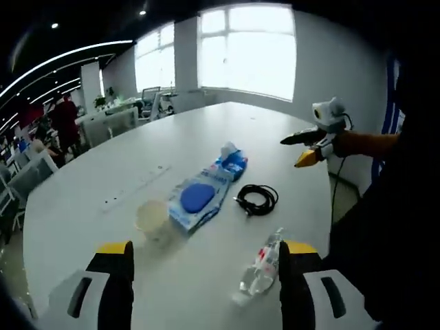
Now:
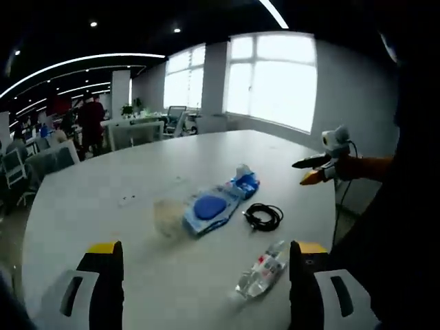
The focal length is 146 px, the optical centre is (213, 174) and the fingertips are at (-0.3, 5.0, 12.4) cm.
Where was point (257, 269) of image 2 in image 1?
[259, 265]
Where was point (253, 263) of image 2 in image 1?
[254, 258]
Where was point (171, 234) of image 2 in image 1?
[159, 237]
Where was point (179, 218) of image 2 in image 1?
[166, 217]
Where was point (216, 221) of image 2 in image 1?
[206, 212]
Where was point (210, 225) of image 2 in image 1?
[201, 218]
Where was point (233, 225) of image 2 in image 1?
[225, 214]
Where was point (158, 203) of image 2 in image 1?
[142, 202]
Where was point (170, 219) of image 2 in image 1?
[157, 219]
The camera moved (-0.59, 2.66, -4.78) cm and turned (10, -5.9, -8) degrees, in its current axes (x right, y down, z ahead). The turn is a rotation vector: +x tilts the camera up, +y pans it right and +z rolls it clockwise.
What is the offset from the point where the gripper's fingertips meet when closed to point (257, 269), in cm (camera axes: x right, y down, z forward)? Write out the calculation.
In image 1: (259, 265)
Lens distortion: large, but it mostly cancels out here
Corrected for the turn = (259, 265) rotated by (-10, 5.9, 8) degrees = (267, 318)
Parallax in y = 318 - 269 = 49 px
Pixels from centre = 318 - 174 = 144 px
Depth = (focal length * move down - pixels from centre * move ahead) / parallax = (146 * 2.66 - 144 * (-4.78)) / 49 = (388.36 - (-688.32)) / 49 = 1076.68 / 49 = 22.0 cm
Right of the camera ~ 8.2 cm
Down from the camera ~ 17.4 cm
From the fingertips = (right, down, depth) - fingertips = (8.2, 17.4, 22.0) - (-0.3, 5.0, 12.4) = (8.5, 12.4, 9.6) cm
Between the fingers? no
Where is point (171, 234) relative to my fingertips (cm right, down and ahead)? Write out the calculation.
In image 1: (159, 237)
Lens distortion: large, but it mostly cancels out here
Corrected for the turn = (159, 237) rotated by (-10, 5.9, 8) degrees = (161, 259)
Parallax in y = 259 - 234 = 25 px
Pixels from centre = 259 - 174 = 85 px
Depth = (focal length * move down - pixels from centre * move ahead) / parallax = (146 * 2.66 - 85 * (-4.78)) / 25 = (388.36 - (-406.3)) / 25 = 794.66 / 25 = 31.8 cm
Right of the camera ~ -9.9 cm
Down from the camera ~ 14.1 cm
From the fingertips = (right, down, depth) - fingertips = (-9.9, 14.1, 31.8) - (-0.3, 5.0, 12.4) = (-9.6, 9.1, 19.4) cm
Between the fingers? no
